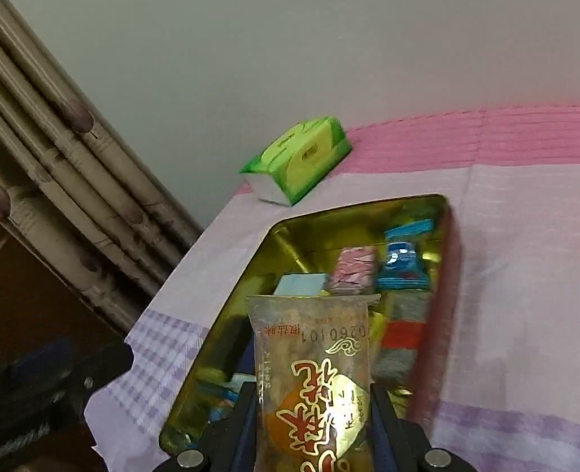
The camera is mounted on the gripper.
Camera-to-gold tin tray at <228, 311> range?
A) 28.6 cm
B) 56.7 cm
A
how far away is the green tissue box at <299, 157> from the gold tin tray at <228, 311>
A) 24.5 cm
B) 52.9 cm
A
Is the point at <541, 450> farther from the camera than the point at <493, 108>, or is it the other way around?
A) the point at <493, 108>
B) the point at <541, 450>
A
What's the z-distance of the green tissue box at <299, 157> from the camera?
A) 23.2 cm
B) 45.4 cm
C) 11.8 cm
B
